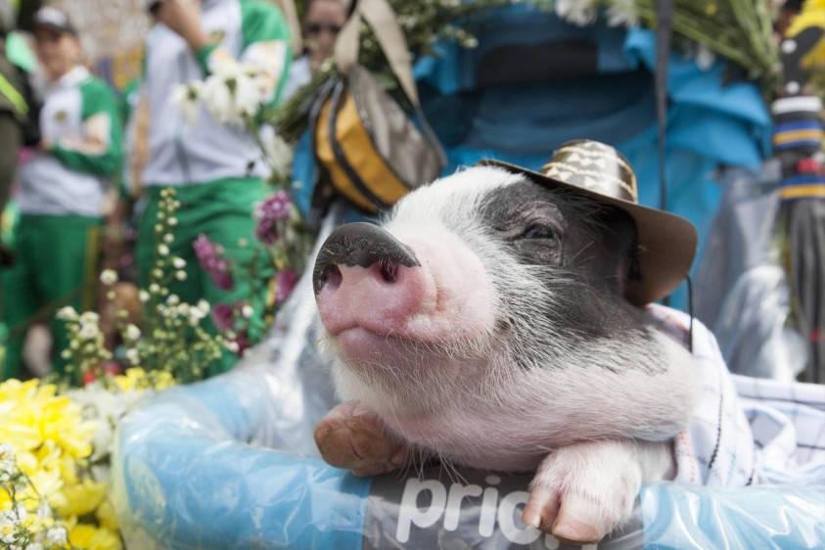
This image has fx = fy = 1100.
The Euclidean distance from the white and green jacket near [72, 148] to the green pants near [207, 220] measures 3.7 feet.
The Euclidean distance from the point at [617, 327] to the point at [361, 293] measures 1.4 feet.
The Euclidean distance from the point at [388, 431] to the point at [558, 260] measures 1.2 feet.
From where the picture was taken, the white and green jacket near [72, 148] is about 14.4 feet away.
The distance between the lens and the green pants near [207, 220] is 11.7 feet.
